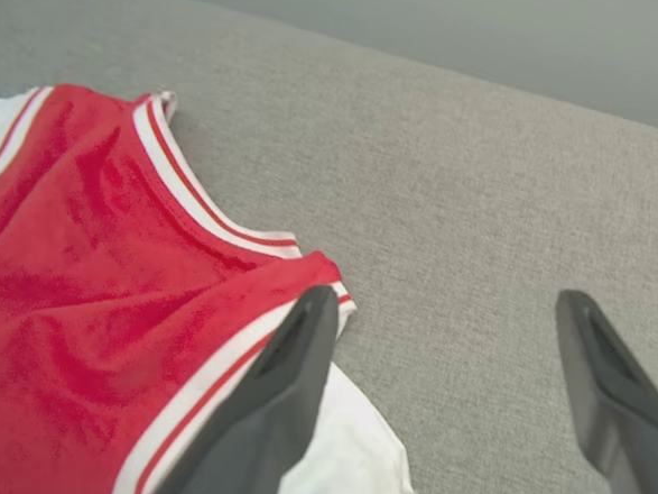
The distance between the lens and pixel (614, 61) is 49.1 centimeters.
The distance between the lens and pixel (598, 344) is 8.6 centimeters.
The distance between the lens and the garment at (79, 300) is 26.6 centimeters.
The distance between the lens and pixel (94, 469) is 21.6 centimeters.
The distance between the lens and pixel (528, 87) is 56.1 centimeters.
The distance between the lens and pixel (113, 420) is 22.8 centimeters.
